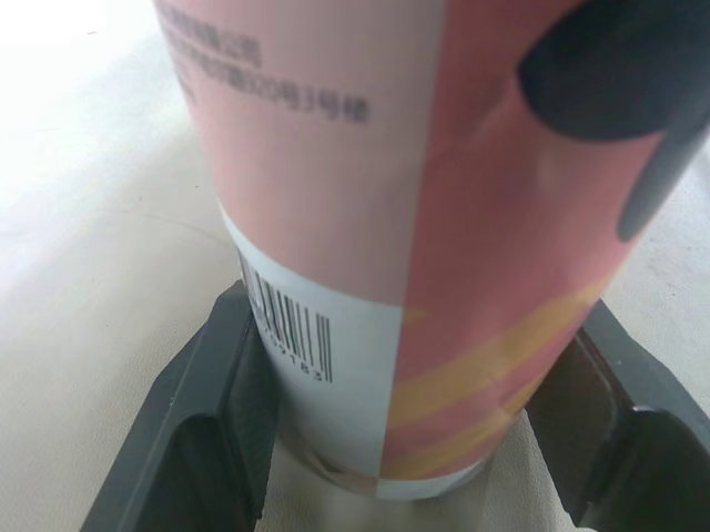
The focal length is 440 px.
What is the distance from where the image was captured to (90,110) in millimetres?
147

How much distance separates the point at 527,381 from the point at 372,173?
39 mm

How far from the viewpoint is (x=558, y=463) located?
6.7cm

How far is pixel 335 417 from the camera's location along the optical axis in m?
0.063

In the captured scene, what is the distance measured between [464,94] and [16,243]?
0.122 metres

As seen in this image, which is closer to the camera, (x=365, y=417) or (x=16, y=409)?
(x=365, y=417)

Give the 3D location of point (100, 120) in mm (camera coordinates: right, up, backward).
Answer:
(-85, 49, -144)

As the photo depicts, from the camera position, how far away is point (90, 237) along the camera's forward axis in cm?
11.3

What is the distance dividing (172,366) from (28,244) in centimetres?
7.8

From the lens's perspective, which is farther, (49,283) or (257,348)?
(49,283)

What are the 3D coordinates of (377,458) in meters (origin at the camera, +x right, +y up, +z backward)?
(0.003, -0.030, -0.068)

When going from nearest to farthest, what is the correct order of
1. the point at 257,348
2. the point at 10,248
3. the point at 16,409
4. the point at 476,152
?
the point at 476,152 < the point at 257,348 < the point at 16,409 < the point at 10,248

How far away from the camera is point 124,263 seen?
10.8 cm

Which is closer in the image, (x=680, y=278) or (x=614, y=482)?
(x=614, y=482)

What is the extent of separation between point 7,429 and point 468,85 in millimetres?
101

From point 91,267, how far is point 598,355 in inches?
4.36

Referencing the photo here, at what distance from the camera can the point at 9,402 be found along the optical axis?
0.283ft

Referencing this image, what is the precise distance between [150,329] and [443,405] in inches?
2.77

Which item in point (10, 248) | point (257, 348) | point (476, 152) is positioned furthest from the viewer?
point (10, 248)

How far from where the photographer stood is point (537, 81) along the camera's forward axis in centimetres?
3.8

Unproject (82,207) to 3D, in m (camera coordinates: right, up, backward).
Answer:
(-0.076, 0.016, -0.120)

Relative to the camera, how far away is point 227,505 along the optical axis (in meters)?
0.063

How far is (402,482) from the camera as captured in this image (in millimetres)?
73
